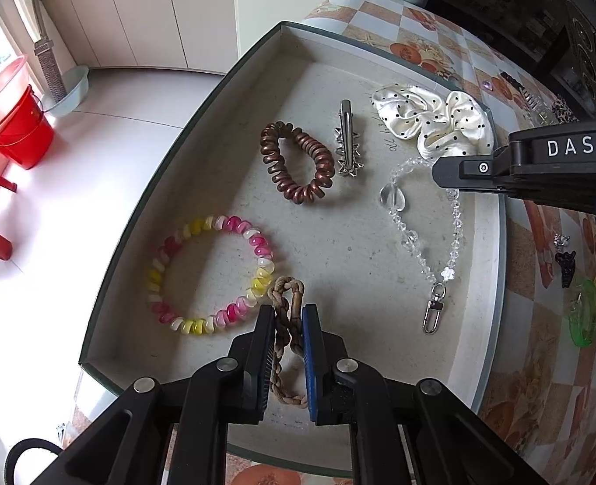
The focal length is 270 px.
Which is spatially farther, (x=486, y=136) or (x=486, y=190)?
(x=486, y=136)

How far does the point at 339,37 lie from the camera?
0.185m

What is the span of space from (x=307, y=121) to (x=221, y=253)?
4.50 inches

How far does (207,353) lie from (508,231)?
25.1 cm

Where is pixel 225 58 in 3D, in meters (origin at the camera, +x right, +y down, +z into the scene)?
(-0.255, -0.661, 0.781)

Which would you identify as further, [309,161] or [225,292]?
[309,161]

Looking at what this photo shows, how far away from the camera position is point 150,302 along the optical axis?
13.0 centimetres

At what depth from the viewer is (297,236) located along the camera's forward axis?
15.7 cm

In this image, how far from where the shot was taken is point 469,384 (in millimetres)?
123

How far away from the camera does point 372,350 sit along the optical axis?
0.143m

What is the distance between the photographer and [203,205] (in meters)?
0.156

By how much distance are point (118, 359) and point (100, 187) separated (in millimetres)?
925

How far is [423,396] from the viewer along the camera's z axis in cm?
6.2

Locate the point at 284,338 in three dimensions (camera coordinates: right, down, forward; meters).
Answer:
(-0.006, 0.045, 0.120)

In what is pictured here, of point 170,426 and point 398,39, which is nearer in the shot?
point 170,426

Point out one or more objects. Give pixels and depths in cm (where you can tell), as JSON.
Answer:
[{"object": "braided bracelet", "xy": [285, 299]}, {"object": "tray", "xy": [489, 250], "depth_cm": 15.4}, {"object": "crystal chain", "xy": [410, 232]}]

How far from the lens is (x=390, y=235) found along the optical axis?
0.164 metres

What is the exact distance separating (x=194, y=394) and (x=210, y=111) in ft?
0.504
